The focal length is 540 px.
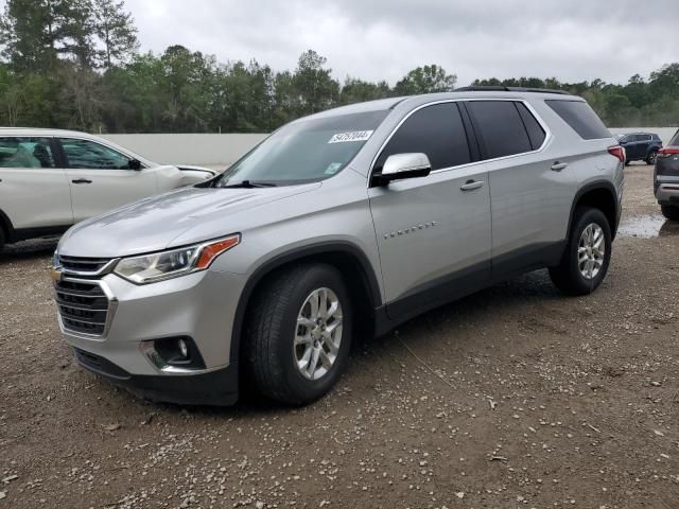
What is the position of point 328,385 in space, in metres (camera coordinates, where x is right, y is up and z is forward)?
(-0.06, -0.75, 3.10)

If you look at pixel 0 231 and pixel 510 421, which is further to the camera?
pixel 0 231

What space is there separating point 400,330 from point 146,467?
7.14ft

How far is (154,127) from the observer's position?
52.7 metres

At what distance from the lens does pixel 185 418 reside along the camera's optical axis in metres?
2.97

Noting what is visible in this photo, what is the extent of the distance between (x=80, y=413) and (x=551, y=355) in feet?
9.78

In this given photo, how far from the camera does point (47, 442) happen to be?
281 cm

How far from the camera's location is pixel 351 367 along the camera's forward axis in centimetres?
355

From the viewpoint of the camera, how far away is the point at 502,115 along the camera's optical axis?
4.30 m

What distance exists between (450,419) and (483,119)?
2.32m

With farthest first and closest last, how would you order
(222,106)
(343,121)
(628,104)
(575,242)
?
(628,104)
(222,106)
(575,242)
(343,121)

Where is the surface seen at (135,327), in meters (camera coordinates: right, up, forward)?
(-0.98, -0.35, 2.61)

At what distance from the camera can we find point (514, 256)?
4191 mm

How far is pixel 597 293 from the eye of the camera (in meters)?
5.00

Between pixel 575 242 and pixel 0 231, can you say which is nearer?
pixel 575 242

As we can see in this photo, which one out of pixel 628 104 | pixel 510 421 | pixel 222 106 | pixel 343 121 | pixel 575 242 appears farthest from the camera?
pixel 628 104

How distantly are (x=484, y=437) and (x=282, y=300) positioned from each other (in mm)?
1229

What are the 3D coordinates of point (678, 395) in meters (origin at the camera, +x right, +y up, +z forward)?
(1.93, -0.80, 3.09)

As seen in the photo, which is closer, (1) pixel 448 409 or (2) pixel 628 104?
(1) pixel 448 409

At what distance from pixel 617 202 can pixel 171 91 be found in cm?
5869

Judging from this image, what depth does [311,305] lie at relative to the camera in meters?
2.96

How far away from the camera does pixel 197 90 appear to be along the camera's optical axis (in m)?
57.7

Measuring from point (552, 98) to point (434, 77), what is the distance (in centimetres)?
7625
